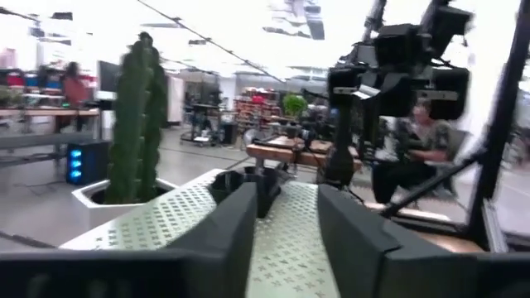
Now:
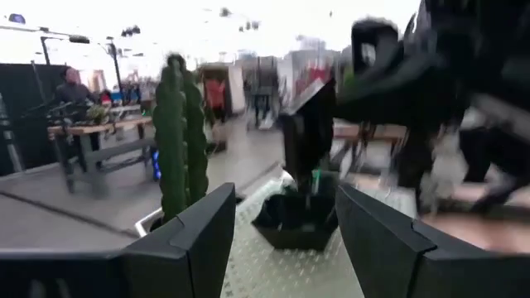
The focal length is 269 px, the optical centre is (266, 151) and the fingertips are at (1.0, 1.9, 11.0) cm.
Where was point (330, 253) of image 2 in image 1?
[270, 219]
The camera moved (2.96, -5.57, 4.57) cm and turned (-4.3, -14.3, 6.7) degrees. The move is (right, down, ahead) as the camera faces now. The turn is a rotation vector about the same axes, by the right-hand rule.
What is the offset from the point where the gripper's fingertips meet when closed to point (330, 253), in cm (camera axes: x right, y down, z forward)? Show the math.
In image 1: (270, 219)
Lens distortion: small
Corrected for the turn = (270, 219) rotated by (4.3, 14.3, -6.7) degrees = (345, 195)
Parallax in y = 195 − 253 = -58 px
Pixels from centre = 195 − 151 = 44 px
Depth = (focal length × move down − pixels from centre × move ahead) / parallax = (269 × (-5.57) − 44 × 4.57) / (-58) = (-1498.33 − 201.08) / (-58) = -1699.41 / (-58) = 29.3 cm
Right of the camera = (x − centre x) × depth / focal length = (330 − 266) × 29.3 / 269 = 7.0 cm
Down from the camera = (y − centre y) × depth / focal length = (253 − 151) × 29.3 / 269 = 11.1 cm
From the fingertips = (right, down, depth) − fingertips = (7.0, 11.1, 29.3) − (1.0, 1.9, 11.0) = (6.0, 9.2, 18.3) cm
Is that point where the fingertips would close? no
